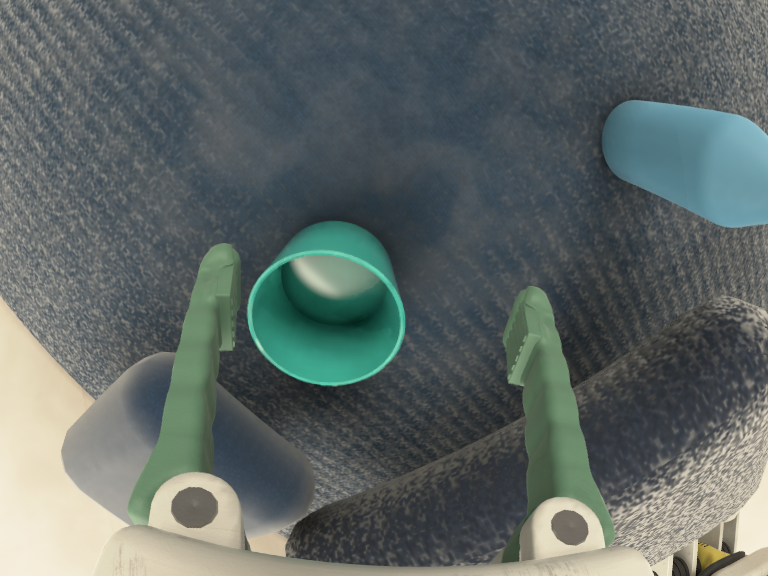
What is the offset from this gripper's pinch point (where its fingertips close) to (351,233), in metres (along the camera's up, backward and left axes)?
(0.038, -0.069, 0.018)

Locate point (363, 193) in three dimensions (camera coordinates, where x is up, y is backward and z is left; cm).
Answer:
(6.4, -26.2, 1.4)

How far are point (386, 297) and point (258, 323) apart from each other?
0.10 metres

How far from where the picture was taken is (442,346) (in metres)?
0.32

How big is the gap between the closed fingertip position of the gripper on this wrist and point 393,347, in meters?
0.07

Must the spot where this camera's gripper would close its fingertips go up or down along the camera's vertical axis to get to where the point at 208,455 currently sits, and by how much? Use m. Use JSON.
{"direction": "down", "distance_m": 0.039}

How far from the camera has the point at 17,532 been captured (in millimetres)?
694

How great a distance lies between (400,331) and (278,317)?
9.0 cm

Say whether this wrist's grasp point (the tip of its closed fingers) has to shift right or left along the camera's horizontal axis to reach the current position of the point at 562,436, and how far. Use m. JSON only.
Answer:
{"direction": "right", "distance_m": 0.052}

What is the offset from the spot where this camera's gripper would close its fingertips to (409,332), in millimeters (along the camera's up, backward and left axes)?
(-32, -137, -23)

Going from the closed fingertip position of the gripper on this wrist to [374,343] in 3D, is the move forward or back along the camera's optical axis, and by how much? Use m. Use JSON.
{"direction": "forward", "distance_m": 0.087}

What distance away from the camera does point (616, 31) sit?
204 mm

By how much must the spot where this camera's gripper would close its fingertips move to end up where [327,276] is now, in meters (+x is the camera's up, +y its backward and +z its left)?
(0.012, -0.103, 0.038)

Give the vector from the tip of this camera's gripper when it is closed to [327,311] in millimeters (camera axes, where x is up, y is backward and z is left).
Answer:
(-14, -116, 40)

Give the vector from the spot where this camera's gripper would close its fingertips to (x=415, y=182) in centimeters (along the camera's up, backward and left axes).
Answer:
(7.5, -8.2, -2.4)

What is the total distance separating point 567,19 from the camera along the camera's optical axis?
0.20m

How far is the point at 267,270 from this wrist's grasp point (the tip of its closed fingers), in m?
0.07

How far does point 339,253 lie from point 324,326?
0.10 meters

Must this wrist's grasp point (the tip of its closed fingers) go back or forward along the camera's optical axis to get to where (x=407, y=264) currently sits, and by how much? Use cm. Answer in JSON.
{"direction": "forward", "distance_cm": 11.0}

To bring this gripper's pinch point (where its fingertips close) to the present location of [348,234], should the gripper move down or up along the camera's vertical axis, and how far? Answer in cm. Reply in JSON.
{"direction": "up", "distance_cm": 3.7}
